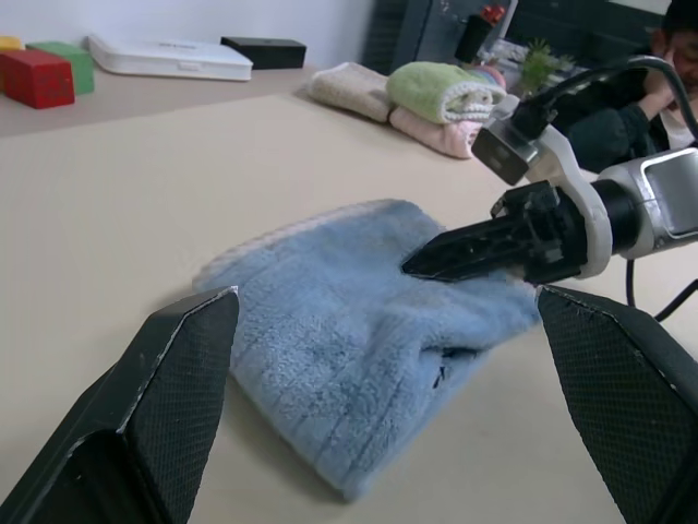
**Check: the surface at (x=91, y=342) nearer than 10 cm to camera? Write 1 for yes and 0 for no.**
0

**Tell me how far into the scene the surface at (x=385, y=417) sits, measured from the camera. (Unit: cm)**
16.2

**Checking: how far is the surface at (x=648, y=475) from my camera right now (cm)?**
6.4

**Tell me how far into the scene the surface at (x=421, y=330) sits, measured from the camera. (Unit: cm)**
19.0

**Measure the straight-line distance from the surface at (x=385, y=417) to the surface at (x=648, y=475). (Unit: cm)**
10.6

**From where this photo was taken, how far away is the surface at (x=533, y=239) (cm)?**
24.1

